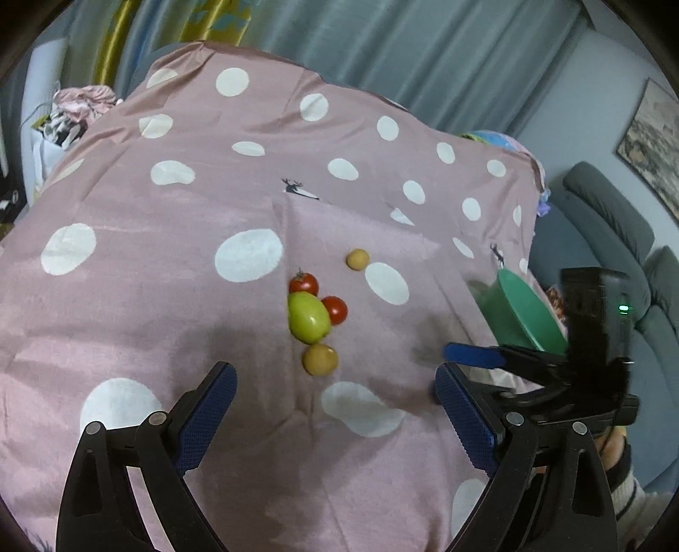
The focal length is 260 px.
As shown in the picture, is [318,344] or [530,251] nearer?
[318,344]

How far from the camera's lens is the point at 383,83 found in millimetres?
810

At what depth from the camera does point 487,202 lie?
0.66m

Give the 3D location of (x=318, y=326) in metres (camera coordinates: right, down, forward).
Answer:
(-0.015, 0.030, 0.211)

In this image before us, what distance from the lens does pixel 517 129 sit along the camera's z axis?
3.521 ft

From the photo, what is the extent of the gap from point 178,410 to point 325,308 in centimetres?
16.2

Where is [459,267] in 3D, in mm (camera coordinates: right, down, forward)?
(244, -45, 480)

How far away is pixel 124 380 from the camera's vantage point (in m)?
0.13

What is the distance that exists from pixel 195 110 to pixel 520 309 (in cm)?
75.4

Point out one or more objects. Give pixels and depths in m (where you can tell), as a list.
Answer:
- round brownish-yellow fruit (320,360): 0.198 m
- green plastic bowl (526,314)
- grey sofa (602,221)

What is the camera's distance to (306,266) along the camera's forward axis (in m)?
0.29

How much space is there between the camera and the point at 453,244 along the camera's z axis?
54.9 centimetres

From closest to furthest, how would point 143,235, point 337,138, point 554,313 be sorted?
point 143,235, point 337,138, point 554,313

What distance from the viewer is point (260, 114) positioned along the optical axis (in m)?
0.44

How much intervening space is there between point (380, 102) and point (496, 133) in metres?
0.56

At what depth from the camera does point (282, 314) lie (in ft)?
0.65

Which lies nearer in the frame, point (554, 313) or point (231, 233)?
point (231, 233)

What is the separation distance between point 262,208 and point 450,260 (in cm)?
30.5
